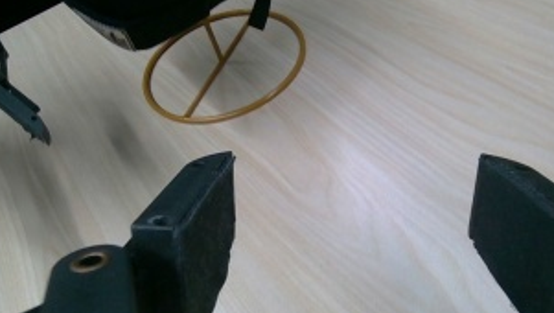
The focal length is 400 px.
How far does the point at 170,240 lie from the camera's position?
68mm

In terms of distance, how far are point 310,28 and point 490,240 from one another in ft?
1.089

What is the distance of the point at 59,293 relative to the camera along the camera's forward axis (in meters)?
0.061

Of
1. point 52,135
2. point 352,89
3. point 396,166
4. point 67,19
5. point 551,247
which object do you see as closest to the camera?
point 551,247

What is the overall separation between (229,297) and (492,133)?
0.208 m

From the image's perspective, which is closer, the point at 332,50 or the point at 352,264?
the point at 352,264

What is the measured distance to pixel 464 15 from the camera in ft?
1.124

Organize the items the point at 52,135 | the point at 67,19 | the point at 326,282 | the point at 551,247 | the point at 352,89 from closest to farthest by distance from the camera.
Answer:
the point at 551,247 < the point at 326,282 < the point at 352,89 < the point at 52,135 < the point at 67,19

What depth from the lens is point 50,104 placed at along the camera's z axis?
0.414 metres

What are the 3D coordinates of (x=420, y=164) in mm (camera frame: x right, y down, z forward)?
(99, 6, 267)

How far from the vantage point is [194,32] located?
1.409 feet

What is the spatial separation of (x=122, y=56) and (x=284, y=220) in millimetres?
277

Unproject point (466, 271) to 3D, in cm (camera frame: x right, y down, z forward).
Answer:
(10.9, 6.6, 22.1)

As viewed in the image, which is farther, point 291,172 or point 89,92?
point 89,92

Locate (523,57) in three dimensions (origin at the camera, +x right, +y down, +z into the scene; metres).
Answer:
(0.196, -0.078, 0.297)

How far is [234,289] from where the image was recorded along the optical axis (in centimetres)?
25.2

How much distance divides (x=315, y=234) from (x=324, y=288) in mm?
35

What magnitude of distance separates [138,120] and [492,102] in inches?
11.60

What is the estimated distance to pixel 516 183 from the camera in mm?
77

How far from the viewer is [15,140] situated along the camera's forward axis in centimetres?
39.3

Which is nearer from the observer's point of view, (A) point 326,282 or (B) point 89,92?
(A) point 326,282

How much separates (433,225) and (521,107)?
4.55 inches

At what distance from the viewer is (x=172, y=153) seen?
0.334m
